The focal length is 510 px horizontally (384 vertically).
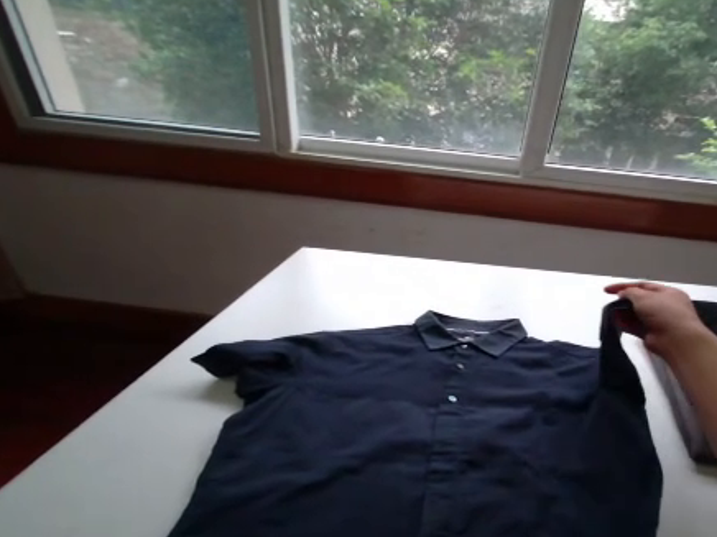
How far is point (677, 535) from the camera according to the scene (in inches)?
15.00

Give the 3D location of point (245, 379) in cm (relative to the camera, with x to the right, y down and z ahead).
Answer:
(-13.2, 17.8, 64.4)

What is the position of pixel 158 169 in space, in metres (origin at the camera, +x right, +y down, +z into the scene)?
(-0.605, -0.402, 1.838)

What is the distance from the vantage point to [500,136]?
765.0 centimetres

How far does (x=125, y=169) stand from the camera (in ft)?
6.22

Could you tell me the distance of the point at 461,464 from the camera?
0.49m

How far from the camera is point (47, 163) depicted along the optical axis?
1928mm

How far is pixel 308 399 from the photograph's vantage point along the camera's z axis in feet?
2.00

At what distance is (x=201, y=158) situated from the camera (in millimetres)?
1699

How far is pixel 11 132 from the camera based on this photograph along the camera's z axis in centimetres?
182.2

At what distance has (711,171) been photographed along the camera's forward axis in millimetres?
6197
